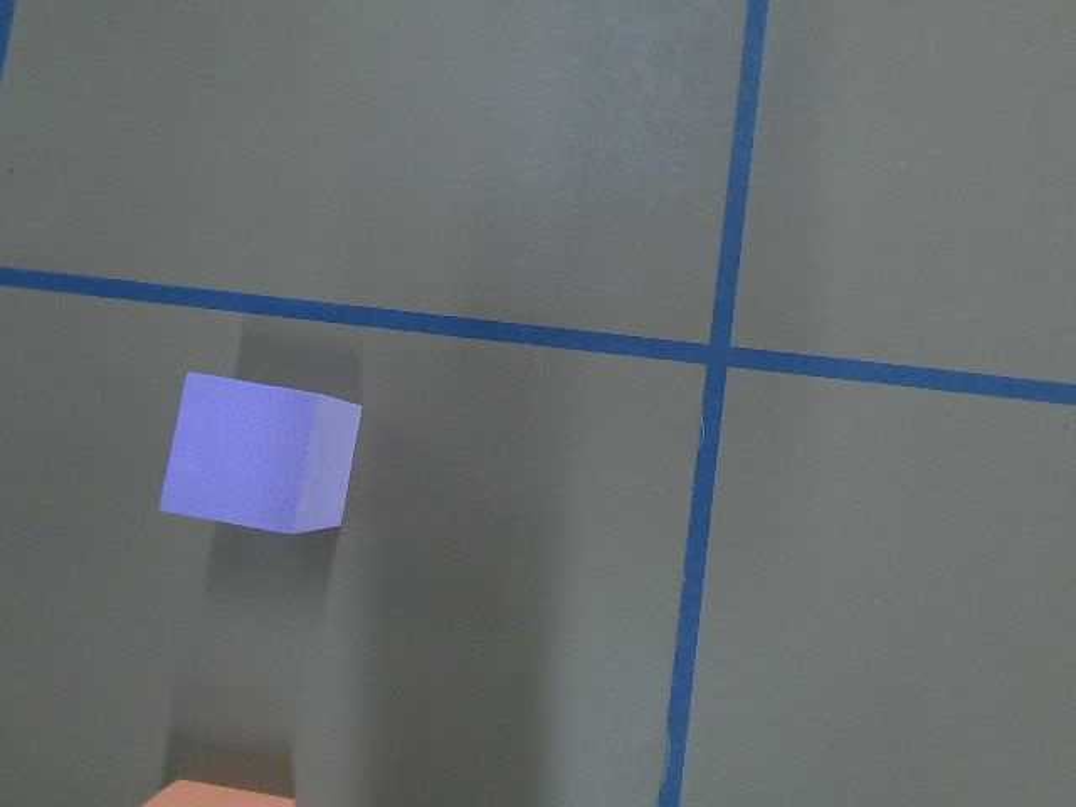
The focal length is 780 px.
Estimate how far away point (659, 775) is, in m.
0.37
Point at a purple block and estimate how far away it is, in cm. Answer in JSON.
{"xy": [263, 453], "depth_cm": 32.9}
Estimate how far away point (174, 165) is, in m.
0.41
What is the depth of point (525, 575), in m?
0.38
